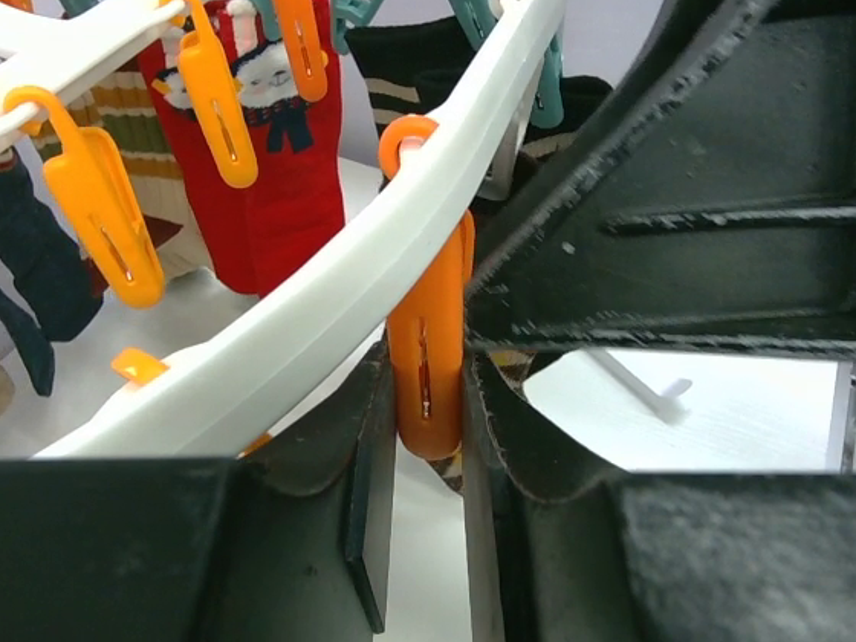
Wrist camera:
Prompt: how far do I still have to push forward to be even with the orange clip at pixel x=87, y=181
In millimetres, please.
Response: About 39 millimetres.

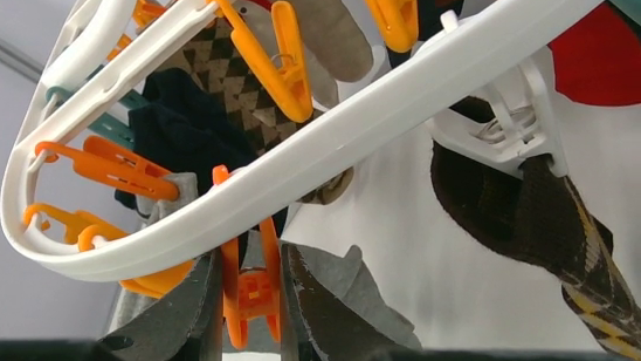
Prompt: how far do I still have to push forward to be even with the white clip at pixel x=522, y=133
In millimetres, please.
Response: About 22 millimetres.

